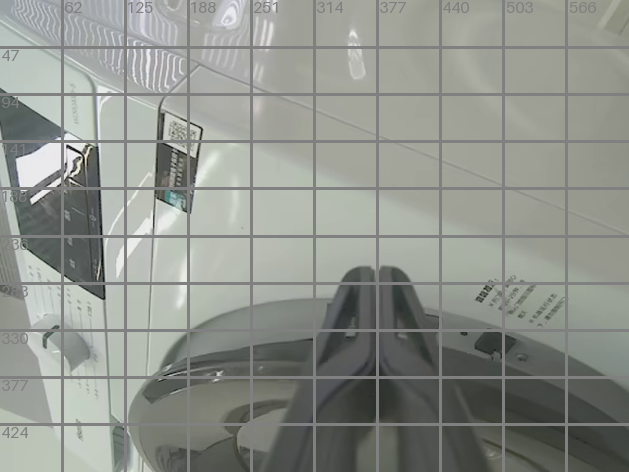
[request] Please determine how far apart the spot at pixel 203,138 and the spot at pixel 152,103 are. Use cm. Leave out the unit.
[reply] 3.0
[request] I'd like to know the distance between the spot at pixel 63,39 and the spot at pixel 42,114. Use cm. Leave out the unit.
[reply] 4.9
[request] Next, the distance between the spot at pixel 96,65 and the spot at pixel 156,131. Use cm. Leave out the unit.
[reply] 4.4
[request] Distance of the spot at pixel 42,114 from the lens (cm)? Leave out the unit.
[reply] 31.8
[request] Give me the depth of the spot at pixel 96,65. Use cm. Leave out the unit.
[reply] 28.2
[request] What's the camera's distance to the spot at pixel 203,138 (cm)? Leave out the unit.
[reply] 27.8
